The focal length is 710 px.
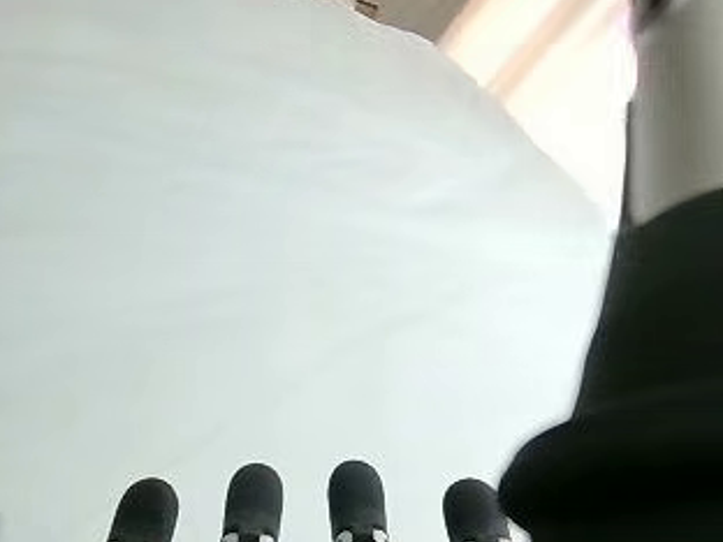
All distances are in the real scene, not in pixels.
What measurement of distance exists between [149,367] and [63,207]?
0.10m

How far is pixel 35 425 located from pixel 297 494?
0.376ft

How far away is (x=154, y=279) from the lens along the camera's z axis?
1.159 ft

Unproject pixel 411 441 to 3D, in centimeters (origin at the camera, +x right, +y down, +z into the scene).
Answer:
(2.6, 9.0, 37.5)

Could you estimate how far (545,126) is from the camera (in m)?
3.09

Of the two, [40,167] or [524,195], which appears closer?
[40,167]

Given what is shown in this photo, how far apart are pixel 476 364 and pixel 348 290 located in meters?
0.10

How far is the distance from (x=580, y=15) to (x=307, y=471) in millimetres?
2899

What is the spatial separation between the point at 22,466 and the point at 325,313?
0.19 m

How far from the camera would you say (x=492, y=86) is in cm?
305.6

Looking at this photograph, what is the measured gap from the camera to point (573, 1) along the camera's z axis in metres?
2.86

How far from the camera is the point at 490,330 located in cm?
50.7

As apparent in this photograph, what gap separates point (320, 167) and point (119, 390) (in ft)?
0.88

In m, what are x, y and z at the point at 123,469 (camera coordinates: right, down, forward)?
(-0.096, 0.080, 0.279)

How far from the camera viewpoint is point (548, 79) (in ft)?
9.85

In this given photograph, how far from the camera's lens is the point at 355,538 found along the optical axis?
15.3 centimetres

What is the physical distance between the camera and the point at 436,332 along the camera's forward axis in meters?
0.46

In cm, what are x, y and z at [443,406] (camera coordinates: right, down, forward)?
(4.8, 7.9, 41.4)

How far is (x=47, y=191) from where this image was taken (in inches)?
14.17
